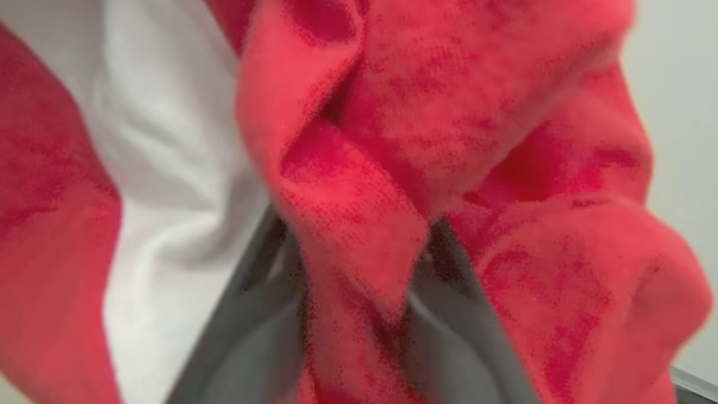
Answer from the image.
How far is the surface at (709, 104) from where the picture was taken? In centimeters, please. 54.7
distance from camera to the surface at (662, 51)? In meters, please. 0.549
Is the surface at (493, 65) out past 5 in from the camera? No.
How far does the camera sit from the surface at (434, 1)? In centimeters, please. 7.2
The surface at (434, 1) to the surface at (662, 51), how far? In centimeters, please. 55.1
